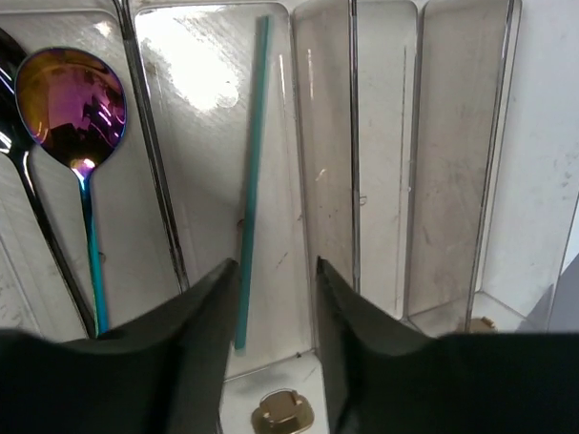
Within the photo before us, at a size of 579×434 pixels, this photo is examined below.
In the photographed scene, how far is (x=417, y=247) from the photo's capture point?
26.2 cm

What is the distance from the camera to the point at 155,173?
0.188 m

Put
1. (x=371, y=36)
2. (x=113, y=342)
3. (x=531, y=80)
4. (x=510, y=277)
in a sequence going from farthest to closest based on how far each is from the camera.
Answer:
(x=510, y=277)
(x=531, y=80)
(x=371, y=36)
(x=113, y=342)

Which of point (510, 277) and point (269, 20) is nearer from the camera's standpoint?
point (269, 20)

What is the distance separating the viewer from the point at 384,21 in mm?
203

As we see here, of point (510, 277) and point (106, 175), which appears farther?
point (510, 277)

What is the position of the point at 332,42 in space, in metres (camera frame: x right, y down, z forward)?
(0.019, -0.077, 0.165)

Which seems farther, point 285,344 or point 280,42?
point 285,344

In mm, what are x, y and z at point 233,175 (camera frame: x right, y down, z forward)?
(-30, -22, 203)

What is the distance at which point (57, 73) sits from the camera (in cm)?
13.6

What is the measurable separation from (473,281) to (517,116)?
124mm

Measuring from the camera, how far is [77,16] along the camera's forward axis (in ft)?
0.509

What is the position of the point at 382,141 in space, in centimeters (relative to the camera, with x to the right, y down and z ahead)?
(5.7, -4.6, 23.0)

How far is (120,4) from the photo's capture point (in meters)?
0.159

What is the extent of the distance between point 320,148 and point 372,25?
71 millimetres

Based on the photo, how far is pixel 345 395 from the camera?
0.228 ft

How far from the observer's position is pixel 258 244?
0.223 metres

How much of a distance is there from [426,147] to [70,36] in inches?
7.76

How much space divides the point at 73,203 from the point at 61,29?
0.076 m

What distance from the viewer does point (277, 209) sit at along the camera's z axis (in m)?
0.220

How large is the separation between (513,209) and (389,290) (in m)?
0.108

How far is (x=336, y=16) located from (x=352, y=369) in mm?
137

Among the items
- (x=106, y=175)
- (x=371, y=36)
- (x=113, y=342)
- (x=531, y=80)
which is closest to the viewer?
(x=113, y=342)
